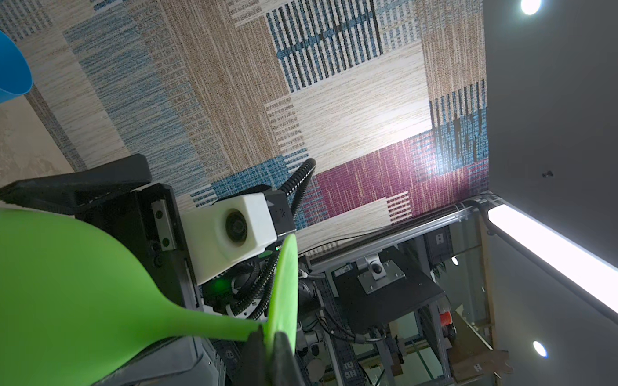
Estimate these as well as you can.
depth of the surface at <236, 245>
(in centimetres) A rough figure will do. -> 18 cm
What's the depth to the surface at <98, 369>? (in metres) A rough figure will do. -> 0.11 m
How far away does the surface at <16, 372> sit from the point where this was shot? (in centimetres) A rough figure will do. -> 10 cm
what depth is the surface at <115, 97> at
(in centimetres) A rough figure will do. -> 59 cm
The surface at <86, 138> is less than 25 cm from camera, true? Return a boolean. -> false
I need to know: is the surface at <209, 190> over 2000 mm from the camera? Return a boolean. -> false
